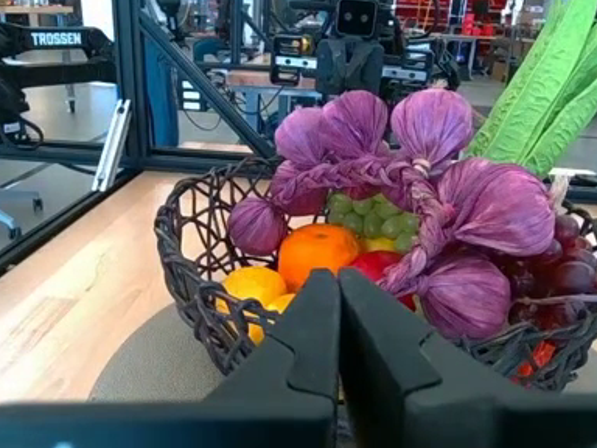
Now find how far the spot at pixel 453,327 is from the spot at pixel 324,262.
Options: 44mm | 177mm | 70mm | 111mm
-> 177mm
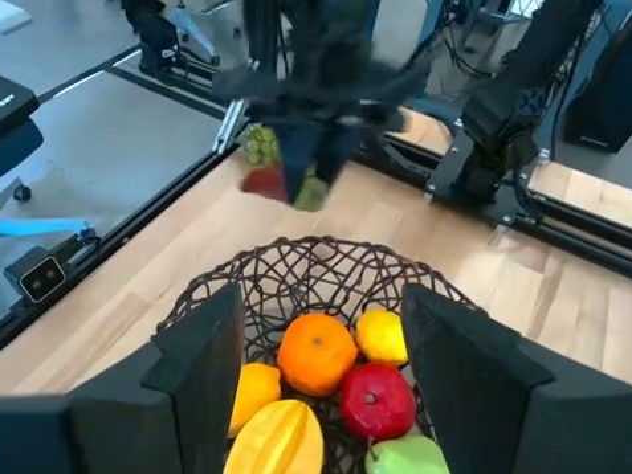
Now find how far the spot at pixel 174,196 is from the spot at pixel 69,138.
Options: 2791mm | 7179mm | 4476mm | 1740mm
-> 1740mm
